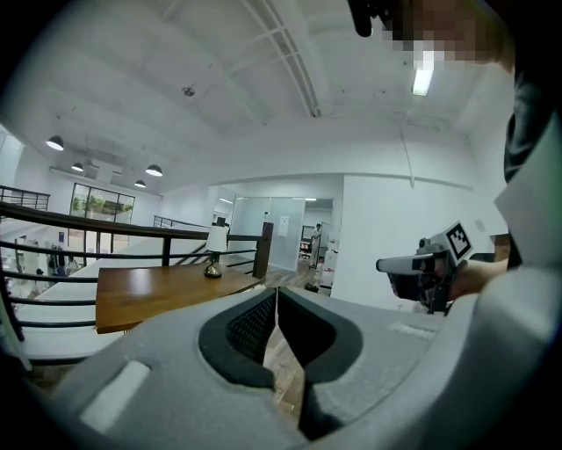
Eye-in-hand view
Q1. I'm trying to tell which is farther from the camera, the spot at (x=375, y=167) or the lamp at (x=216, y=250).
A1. The spot at (x=375, y=167)

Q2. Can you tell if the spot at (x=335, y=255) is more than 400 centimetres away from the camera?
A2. No

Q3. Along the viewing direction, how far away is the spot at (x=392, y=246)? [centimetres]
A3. Approx. 155.8 centimetres

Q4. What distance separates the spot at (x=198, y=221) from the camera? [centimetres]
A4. Approx. 392.8 centimetres

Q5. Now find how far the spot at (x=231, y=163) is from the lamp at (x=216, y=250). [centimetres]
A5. Approx. 281.4 centimetres

